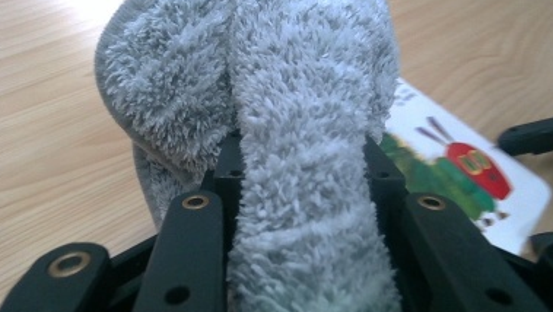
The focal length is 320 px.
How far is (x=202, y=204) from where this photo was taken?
7.4 centimetres

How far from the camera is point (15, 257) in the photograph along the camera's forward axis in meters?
0.152

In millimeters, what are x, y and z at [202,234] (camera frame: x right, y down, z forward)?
(-15, 16, 64)

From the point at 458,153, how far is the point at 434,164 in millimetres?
21

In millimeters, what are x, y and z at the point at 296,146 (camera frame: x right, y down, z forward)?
(5, -2, 73)

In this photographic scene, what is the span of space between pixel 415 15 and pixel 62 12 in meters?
0.306

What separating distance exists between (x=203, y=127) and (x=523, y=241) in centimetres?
18.0

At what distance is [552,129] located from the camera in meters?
0.190

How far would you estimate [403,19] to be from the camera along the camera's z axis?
0.958 feet

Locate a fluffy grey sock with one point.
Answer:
(288, 108)

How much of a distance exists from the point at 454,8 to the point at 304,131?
323mm

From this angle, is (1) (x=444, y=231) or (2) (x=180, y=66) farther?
(2) (x=180, y=66)

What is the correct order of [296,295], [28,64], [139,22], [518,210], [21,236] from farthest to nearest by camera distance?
[28,64]
[518,210]
[21,236]
[139,22]
[296,295]

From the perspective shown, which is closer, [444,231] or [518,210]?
[444,231]

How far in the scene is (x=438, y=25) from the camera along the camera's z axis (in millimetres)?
293

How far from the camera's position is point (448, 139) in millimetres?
205

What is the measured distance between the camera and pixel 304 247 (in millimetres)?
62

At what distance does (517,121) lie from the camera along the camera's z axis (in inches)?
9.33
